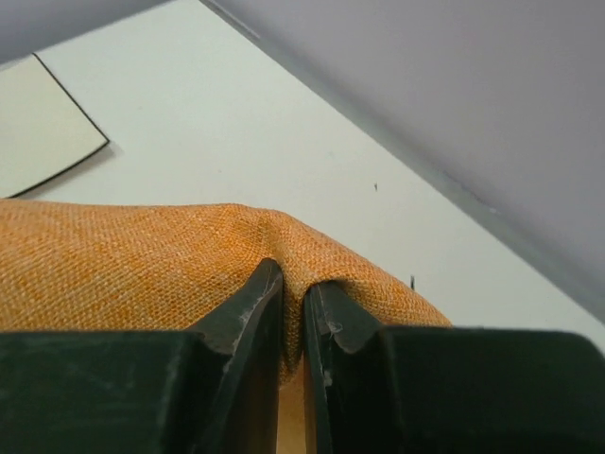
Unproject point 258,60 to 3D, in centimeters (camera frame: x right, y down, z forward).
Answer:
(-7.7, -27.7, 60.2)

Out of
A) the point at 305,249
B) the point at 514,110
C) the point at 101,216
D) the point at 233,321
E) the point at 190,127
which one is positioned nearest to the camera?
the point at 233,321

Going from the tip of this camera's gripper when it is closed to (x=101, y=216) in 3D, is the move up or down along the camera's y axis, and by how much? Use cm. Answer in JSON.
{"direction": "up", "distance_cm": 2.3}

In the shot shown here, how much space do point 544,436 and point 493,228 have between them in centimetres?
55.9

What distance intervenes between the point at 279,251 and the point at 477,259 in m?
0.442

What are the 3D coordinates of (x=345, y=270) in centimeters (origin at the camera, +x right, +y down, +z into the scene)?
(1.3, 1.4, 12.2)

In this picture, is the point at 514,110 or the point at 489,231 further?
the point at 489,231

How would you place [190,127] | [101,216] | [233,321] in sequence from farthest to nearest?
[190,127]
[101,216]
[233,321]

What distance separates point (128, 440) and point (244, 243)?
11.3cm

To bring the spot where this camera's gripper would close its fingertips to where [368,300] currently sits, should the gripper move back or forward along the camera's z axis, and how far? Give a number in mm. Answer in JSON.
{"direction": "back", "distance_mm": 26}

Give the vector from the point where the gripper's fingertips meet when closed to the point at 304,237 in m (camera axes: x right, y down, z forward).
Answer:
(0.002, -0.015, -0.021)

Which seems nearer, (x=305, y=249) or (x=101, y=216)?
(x=305, y=249)

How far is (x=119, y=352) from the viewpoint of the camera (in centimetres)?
3.1

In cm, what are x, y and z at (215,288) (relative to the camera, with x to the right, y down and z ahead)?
(-3.3, 2.2, 13.3)

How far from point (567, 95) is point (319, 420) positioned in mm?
453

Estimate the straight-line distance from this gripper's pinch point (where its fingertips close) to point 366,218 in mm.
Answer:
359

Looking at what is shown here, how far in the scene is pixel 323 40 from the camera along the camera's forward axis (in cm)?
57.5

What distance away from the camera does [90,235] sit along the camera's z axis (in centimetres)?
13.5

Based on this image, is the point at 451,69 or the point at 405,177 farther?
the point at 405,177

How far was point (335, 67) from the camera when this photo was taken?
593mm

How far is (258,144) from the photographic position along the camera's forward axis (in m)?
0.524

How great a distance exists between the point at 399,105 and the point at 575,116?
226 mm

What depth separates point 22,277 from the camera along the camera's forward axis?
12.4 cm

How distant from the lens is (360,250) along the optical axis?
46.8 cm

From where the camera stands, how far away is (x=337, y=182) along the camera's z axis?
0.517m

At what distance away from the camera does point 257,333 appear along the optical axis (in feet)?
0.251

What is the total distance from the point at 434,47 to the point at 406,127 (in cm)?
12.9
